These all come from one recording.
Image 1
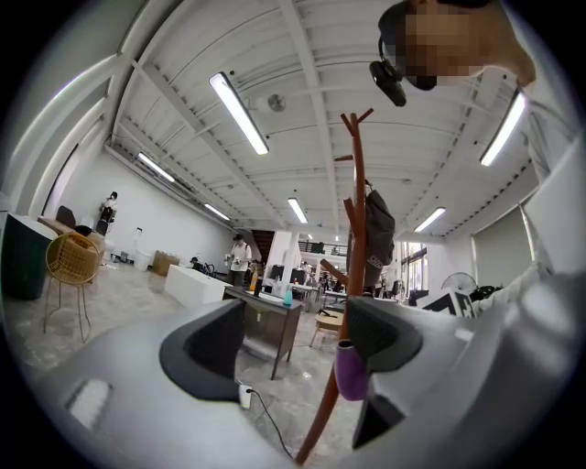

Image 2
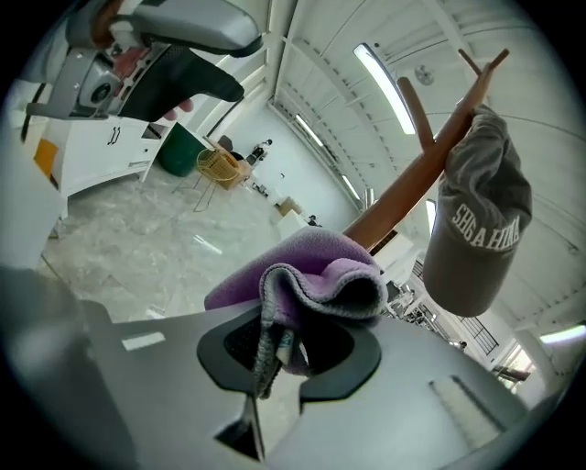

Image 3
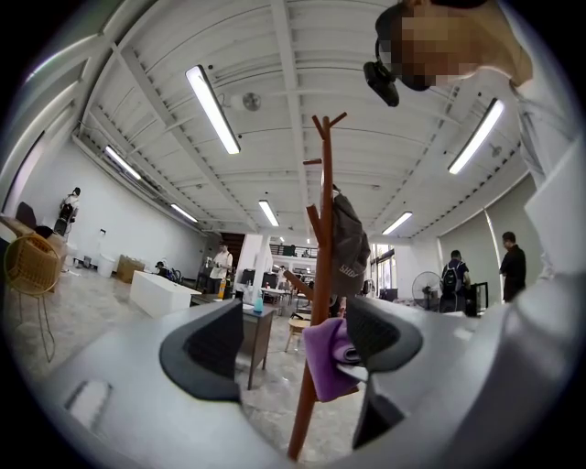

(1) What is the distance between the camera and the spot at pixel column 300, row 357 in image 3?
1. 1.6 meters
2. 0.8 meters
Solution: 1
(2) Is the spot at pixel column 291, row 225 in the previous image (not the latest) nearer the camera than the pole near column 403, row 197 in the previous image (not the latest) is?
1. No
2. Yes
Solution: 1
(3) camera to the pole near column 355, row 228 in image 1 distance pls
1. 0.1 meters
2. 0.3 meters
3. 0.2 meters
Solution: 2
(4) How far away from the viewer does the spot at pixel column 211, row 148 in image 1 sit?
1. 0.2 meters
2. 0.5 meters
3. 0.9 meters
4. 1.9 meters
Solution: 4
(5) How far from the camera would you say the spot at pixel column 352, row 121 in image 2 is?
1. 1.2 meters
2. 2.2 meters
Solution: 2
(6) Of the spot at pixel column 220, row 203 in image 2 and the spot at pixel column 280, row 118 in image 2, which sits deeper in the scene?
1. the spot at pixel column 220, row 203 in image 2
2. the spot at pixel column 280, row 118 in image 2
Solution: 2
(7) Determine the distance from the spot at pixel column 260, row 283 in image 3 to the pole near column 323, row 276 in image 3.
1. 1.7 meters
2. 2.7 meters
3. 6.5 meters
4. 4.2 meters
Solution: 4
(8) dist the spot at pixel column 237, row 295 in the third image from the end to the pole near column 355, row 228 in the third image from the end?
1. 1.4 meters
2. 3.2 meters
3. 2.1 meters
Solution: 1
